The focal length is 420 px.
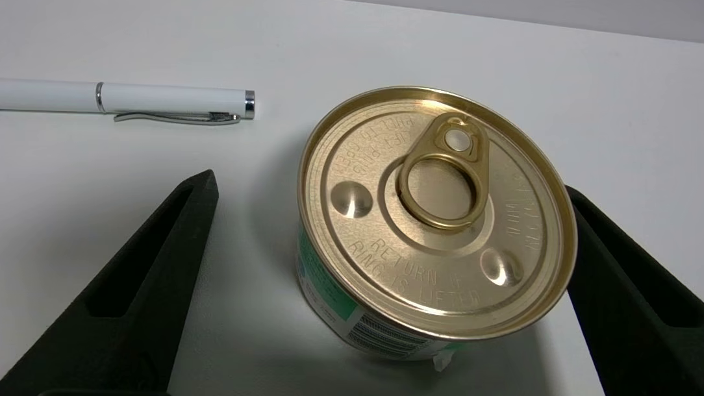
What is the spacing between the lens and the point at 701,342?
0.077 meters

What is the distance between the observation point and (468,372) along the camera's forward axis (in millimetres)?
117

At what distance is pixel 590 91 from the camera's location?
0.623 feet

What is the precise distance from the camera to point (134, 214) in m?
0.117

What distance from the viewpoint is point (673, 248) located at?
0.511 ft

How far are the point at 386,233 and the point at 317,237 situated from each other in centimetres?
1.5

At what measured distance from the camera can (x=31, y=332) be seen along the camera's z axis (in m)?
0.097

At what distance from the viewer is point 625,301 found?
88 mm

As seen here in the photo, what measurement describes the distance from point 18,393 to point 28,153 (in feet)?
0.270

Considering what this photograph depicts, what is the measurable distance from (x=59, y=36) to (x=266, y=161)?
8.3cm

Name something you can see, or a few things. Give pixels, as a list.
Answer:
- can (438,211)

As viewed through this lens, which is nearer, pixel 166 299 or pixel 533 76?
pixel 166 299

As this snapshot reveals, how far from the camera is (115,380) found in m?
0.067

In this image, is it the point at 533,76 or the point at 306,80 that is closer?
the point at 306,80

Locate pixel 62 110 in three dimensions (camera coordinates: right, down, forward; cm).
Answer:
(-8.7, -2.6, 12.5)

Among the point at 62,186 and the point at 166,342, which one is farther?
the point at 62,186

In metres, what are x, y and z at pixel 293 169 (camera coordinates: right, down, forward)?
(-0.019, -0.009, 0.136)

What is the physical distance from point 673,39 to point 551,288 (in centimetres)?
21.2
